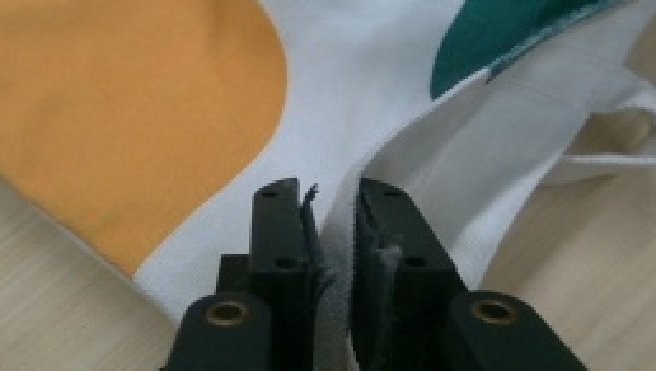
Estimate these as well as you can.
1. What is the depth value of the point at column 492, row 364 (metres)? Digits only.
0.066
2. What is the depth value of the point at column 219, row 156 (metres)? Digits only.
0.178
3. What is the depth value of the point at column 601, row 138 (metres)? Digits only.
0.182
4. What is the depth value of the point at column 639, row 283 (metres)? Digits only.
0.155
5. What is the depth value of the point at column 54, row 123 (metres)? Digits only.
0.179
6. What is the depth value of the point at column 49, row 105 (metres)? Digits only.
0.181
